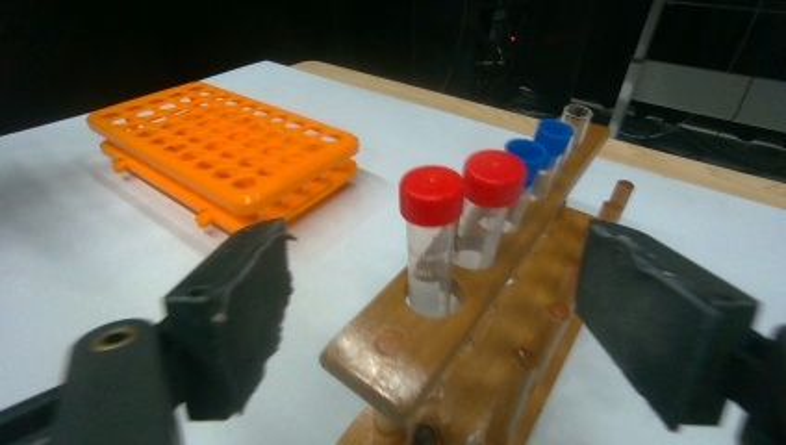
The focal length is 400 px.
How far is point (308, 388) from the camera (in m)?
0.213
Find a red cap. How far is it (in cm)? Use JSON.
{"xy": [432, 184], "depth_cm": 10.8}
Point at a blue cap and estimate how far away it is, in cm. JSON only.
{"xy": [555, 132], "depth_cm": 18.5}
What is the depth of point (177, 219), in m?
0.328
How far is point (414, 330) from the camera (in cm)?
13.9
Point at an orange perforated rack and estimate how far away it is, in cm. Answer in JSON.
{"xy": [241, 158], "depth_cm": 31.5}
